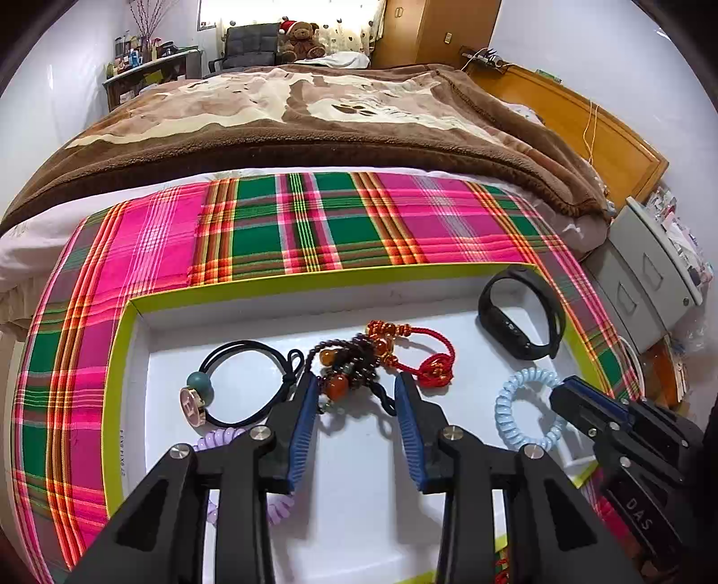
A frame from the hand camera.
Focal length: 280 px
- the depth at the surface at x=498, y=513?
- 10.5 centimetres.
- Is the teal bead seen at x=199, y=384 in front of the brown blanket seen at x=314, y=135, as seen from the camera?
- Yes.
- In this picture, how far from the camera is the surface at x=383, y=531?
- 9.9 centimetres.
- How far back is the surface at x=493, y=393 relative to the surface at x=296, y=509, as seen by the camera?
- 4.8 centimetres.
